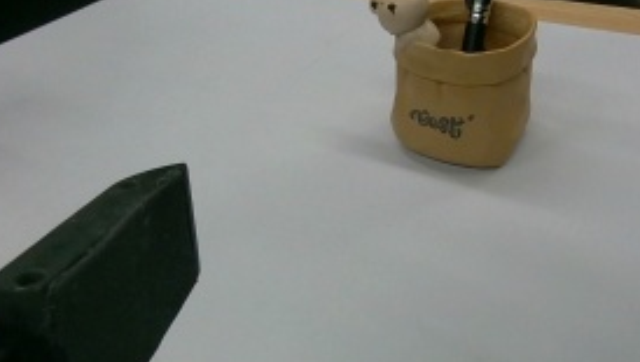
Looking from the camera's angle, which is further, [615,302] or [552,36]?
[552,36]

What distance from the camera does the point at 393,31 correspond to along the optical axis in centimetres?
25.8

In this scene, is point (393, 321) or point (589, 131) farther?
point (589, 131)

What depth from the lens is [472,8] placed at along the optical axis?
27.1 centimetres

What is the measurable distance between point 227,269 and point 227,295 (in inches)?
0.63

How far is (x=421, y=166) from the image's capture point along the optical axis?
29.8cm

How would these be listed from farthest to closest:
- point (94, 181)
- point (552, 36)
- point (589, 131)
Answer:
point (552, 36) > point (94, 181) > point (589, 131)

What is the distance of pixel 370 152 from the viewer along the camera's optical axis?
318 mm

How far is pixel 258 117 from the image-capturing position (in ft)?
1.231

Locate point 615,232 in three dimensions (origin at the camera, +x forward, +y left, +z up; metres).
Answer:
(0.232, -0.144, -0.026)

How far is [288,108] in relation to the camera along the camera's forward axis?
377mm

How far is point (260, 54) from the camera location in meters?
0.453

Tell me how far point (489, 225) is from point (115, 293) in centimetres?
21.3

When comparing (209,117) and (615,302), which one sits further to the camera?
(209,117)

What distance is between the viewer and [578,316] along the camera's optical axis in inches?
8.11

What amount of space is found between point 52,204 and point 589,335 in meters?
0.315

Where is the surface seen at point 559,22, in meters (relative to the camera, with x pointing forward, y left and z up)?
(0.441, -0.224, 0.148)

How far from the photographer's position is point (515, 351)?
20.2 centimetres

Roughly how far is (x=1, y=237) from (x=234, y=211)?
0.141 m

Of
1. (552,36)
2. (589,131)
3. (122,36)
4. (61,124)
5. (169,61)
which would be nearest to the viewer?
(589,131)

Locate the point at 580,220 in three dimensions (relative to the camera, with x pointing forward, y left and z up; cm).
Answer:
(24.3, -13.1, -2.0)

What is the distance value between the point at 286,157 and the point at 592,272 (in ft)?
0.627

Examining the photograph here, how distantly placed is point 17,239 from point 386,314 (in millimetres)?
226
